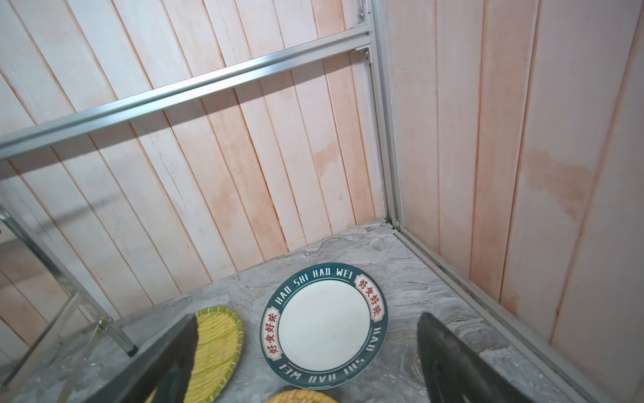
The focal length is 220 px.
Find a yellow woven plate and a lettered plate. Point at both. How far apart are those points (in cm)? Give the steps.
Yellow woven plate: pixel (215, 348), depth: about 38.1 cm
Lettered plate: pixel (324, 327), depth: about 36.9 cm
Gap across the image: about 18.7 cm
Depth gap = 38.1 - 36.9 = 1.2 cm
Straight-line distance = sqrt(gap across the image^2 + depth gap^2) = sqrt(18.7^2 + 1.2^2) = 18.7 cm
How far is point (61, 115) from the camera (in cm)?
42.1
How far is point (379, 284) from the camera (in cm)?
41.6
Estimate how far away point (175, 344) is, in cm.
7.3
